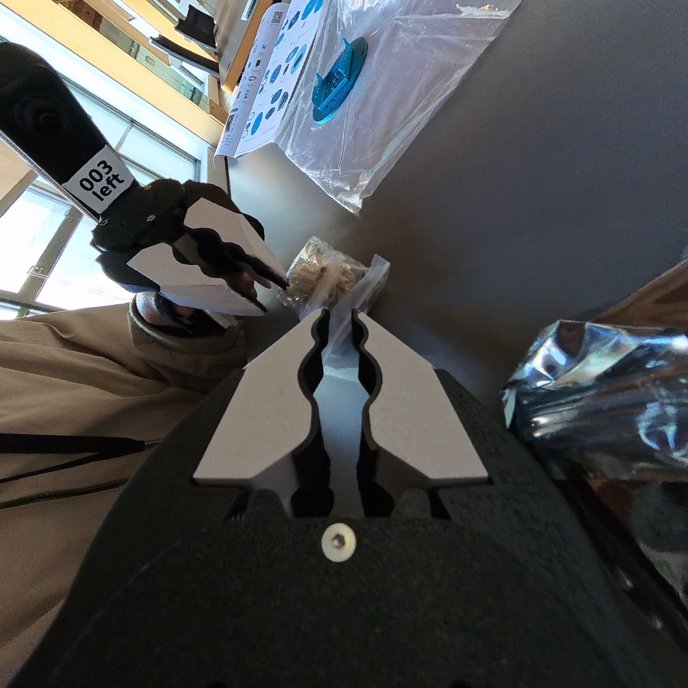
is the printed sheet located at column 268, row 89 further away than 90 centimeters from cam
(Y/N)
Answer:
N
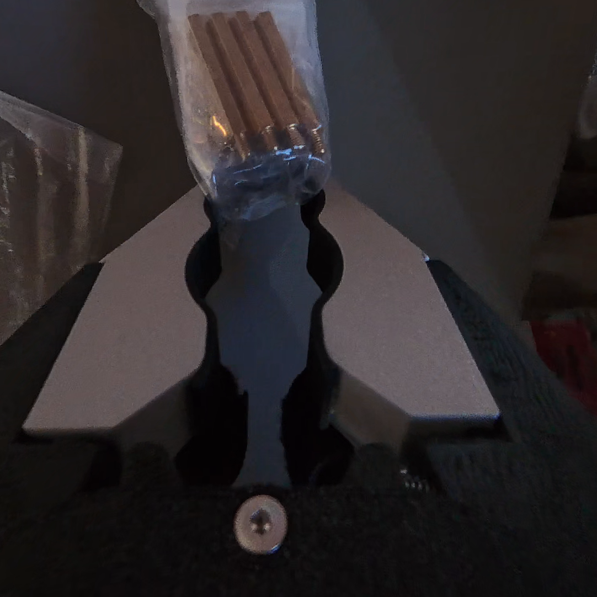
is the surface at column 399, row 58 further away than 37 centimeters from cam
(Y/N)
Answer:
N
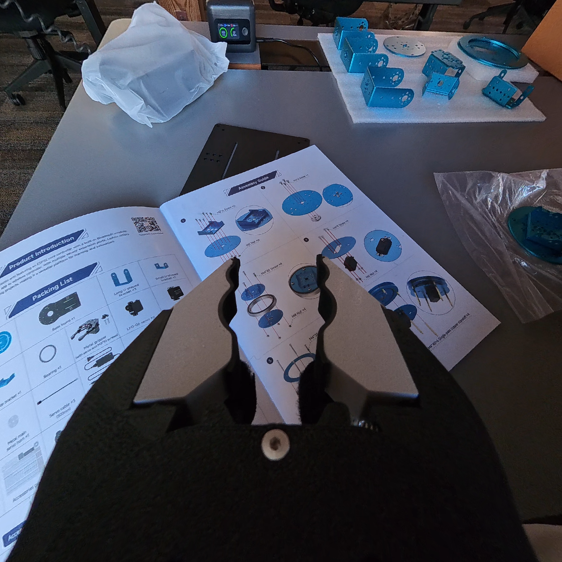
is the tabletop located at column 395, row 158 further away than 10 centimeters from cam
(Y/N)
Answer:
Y
